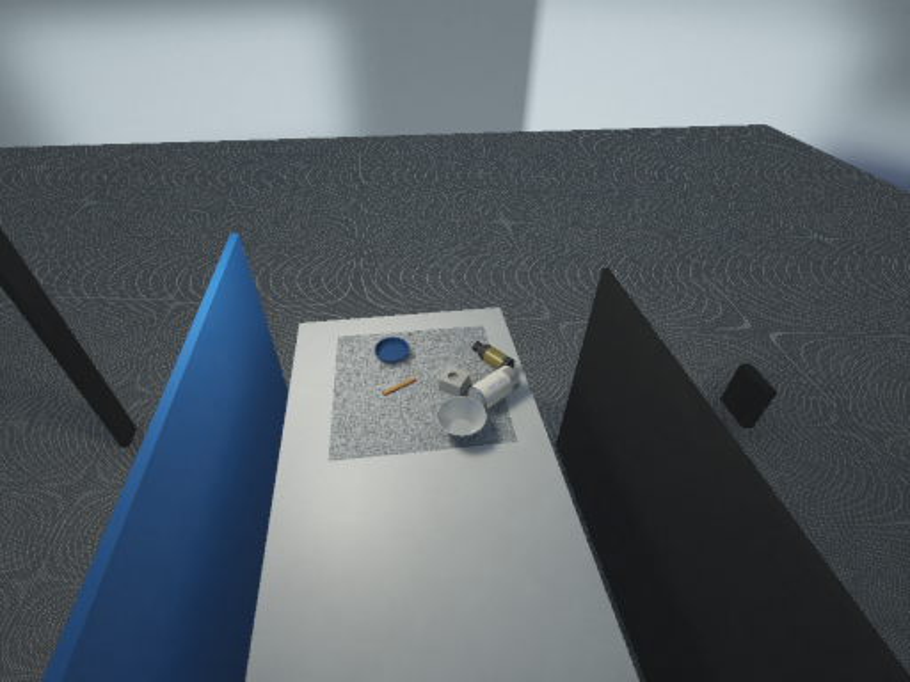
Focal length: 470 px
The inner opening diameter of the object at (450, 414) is 11.1 cm.
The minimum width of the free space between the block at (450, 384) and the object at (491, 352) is 7.8 cm.
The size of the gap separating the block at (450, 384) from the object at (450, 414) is 3.8 cm.
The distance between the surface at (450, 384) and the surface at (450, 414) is 8.3 cm.
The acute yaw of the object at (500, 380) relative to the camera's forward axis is 48 degrees.
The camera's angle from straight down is 49 degrees.
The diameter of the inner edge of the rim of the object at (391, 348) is 8.7 cm.
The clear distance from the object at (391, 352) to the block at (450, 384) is 12.6 cm.
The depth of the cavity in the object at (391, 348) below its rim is 2.0 cm.
